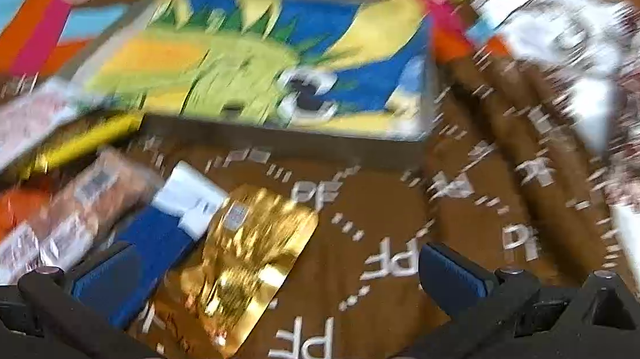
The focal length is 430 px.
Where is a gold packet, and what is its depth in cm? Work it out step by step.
Location: (260, 231)
Opposite edges: (197, 319), (286, 198)
Span in pixels = √((286 − 197)² + (319 − 198)²) = 150 px
Actual span ≈ 8.4 cm
Depth = focal length × actual span ÷ span in pixels = 430 × 8.4 ÷ 150 = 24.1 cm
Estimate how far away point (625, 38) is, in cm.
31.2
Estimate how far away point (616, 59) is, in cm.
32.6
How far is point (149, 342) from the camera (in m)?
0.21
